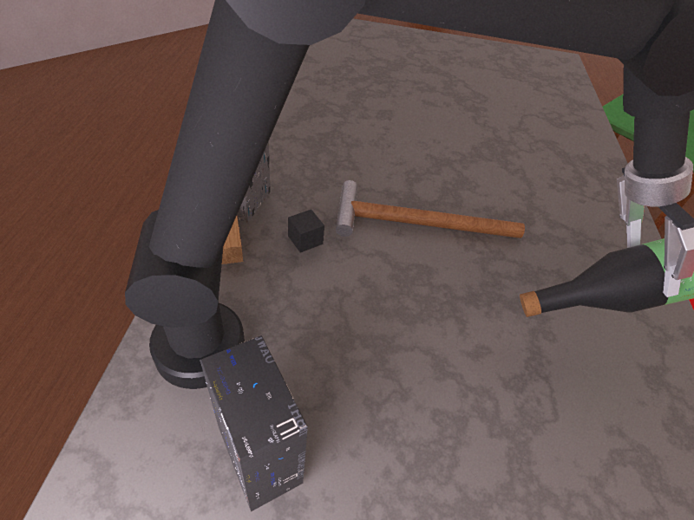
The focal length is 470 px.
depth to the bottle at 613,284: 54.1 cm.
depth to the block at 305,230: 68.4 cm.
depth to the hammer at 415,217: 75.7 cm.
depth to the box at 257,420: 37.7 cm.
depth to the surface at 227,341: 55.5 cm.
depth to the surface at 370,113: 99.6 cm.
